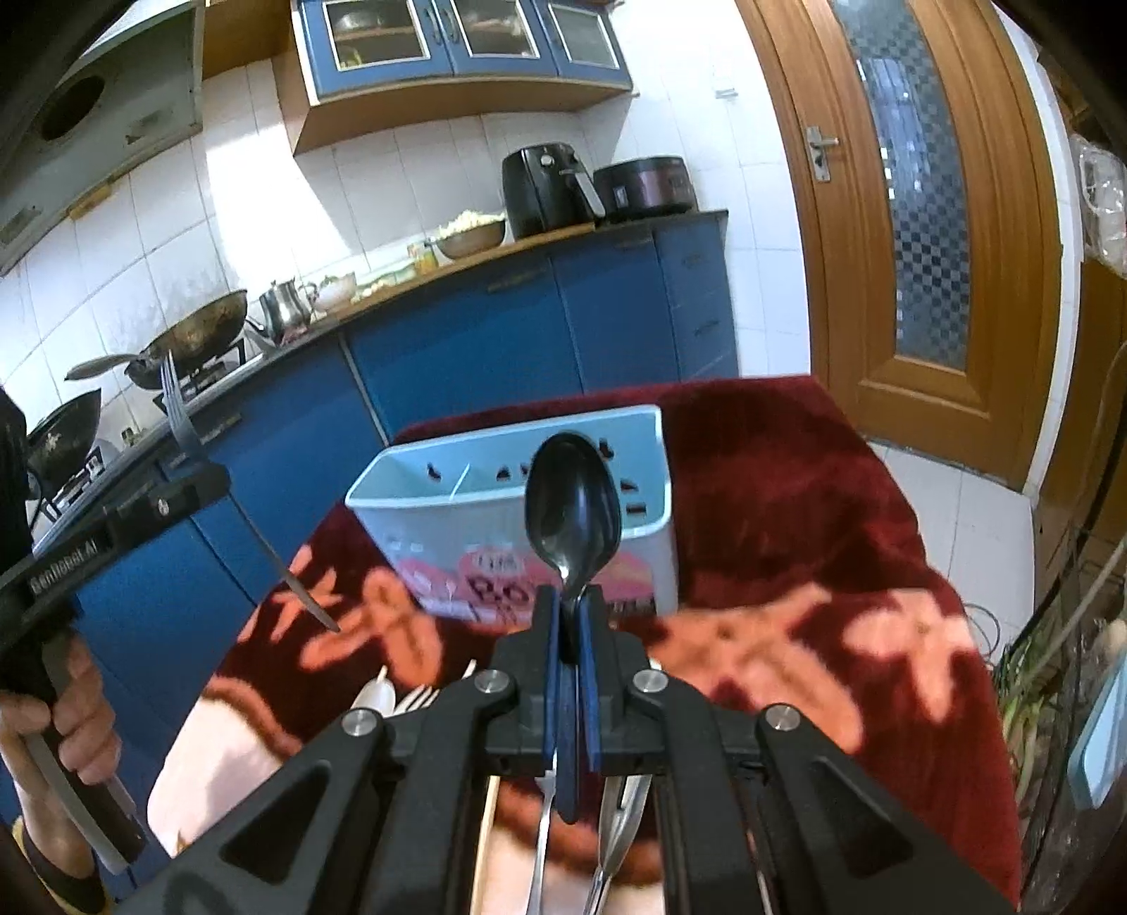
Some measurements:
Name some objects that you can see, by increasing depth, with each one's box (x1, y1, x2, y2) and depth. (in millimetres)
light blue plastic basket: [345, 405, 677, 621], 222 mm
silver spoon: [351, 665, 396, 718], 224 mm
wooden door: [348, 253, 583, 439], 825 mm
metal kettle: [246, 280, 318, 346], 833 mm
brown bowl: [436, 219, 506, 260], 919 mm
black air fryer: [502, 143, 605, 239], 968 mm
wooden door: [551, 228, 678, 393], 992 mm

